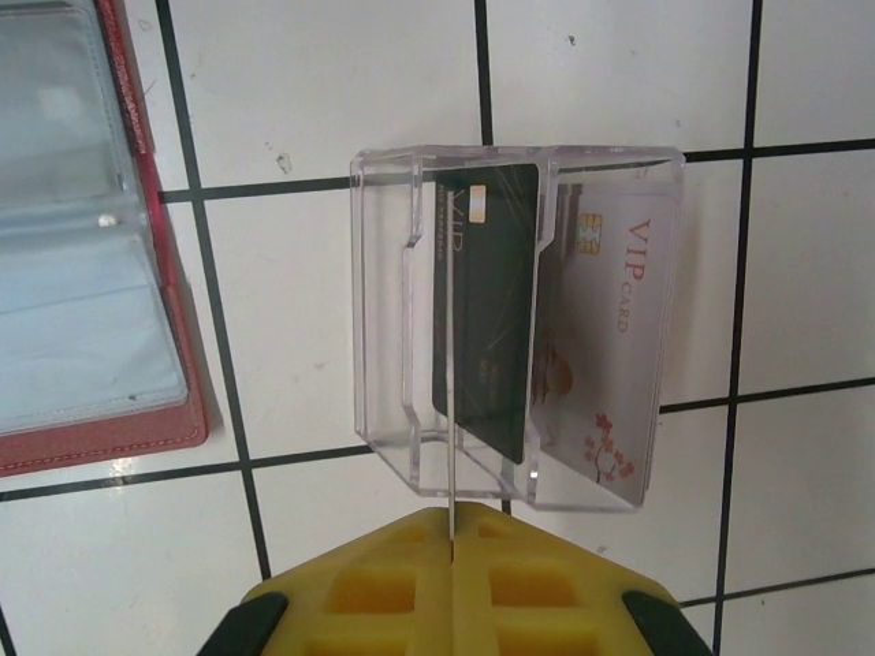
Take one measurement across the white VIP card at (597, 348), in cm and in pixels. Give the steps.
True size ≈ 8.9 cm
Opposite edges: (584, 475), (614, 185)
Size in the image = √((614 − 584)² + (475 − 185)²) = 292 px
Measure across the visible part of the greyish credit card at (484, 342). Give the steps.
True size ≈ 8.4 cm
Opposite edges: (483, 440), (487, 166)
Size in the image = √((487 − 483)² + (440 − 166)²) = 274 px
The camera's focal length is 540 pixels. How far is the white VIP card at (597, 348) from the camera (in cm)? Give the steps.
Distance from the camera = focal length × true size / size in the image = 540 × 8.9 / 292 = 16.5 cm
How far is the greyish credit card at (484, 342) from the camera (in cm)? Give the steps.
Distance from the camera = focal length × true size / size in the image = 540 × 8.4 / 274 = 16.6 cm
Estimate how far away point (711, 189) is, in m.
0.203
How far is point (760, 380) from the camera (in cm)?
22.6
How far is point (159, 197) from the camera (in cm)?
17.8
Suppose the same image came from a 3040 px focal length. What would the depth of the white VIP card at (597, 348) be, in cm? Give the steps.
Distance from the camera = focal length × true size / size in the image = 3040 × 8.9 / 292 = 92.7 cm
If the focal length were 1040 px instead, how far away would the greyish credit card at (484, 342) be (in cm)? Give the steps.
Distance from the camera = focal length × true size / size in the image = 1040 × 8.4 / 274 = 31.9 cm
